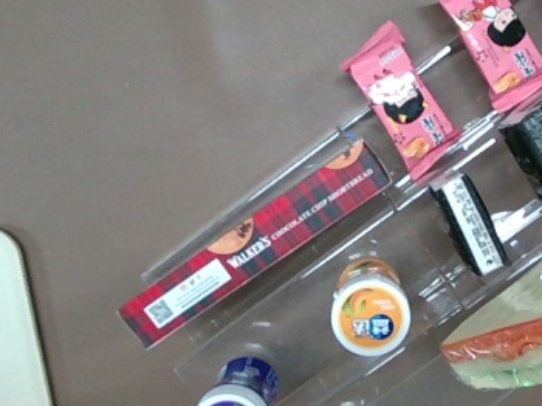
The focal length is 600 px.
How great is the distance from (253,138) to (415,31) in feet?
0.601

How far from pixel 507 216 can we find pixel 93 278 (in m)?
0.406

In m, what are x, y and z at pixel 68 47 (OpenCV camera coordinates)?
(-0.188, -0.147, 0.601)

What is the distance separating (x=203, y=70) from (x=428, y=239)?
26.4cm

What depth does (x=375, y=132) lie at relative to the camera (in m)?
0.555

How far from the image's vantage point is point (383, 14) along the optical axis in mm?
549

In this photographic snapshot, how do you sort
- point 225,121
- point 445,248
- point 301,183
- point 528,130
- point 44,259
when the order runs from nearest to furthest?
point 528,130, point 301,183, point 445,248, point 225,121, point 44,259

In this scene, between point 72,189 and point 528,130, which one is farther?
point 72,189

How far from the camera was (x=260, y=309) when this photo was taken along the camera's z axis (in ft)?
1.747

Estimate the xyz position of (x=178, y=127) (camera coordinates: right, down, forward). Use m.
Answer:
(-0.085, -0.071, 0.591)

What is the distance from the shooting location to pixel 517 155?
43.4 cm

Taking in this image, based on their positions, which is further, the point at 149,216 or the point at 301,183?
the point at 149,216

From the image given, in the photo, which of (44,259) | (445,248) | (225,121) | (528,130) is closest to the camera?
(528,130)

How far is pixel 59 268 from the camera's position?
62.3 centimetres

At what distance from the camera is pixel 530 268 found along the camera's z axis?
16.15 inches

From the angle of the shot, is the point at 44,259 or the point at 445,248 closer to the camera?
the point at 445,248

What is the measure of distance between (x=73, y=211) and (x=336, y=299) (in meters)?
0.318

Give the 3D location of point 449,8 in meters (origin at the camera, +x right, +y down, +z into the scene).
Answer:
(0.146, -0.160, 0.475)

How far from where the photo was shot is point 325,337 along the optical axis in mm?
535

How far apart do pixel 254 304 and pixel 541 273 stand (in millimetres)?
269

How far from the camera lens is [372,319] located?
0.407 meters

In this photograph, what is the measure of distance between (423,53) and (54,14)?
0.350 metres

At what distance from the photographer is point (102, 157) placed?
606 millimetres
